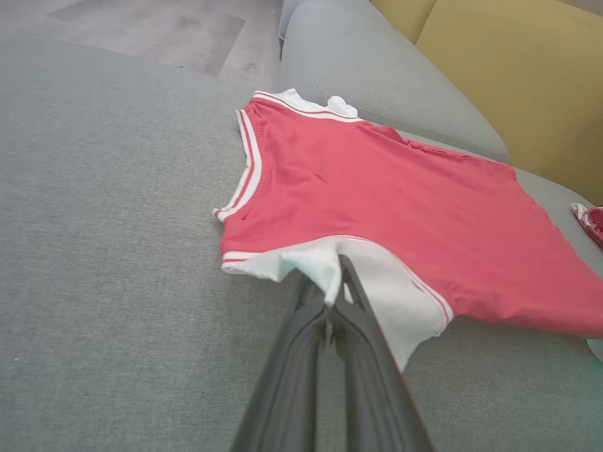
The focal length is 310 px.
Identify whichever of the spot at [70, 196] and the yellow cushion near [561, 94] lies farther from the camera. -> The yellow cushion near [561, 94]
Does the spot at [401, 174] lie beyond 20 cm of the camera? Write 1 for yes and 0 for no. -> 1
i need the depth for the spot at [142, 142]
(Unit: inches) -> Around 11.2 in
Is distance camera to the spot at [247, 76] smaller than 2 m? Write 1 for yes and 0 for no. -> 1
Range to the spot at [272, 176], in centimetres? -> Around 28.9 cm
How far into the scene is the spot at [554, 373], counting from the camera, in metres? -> Around 0.236 m
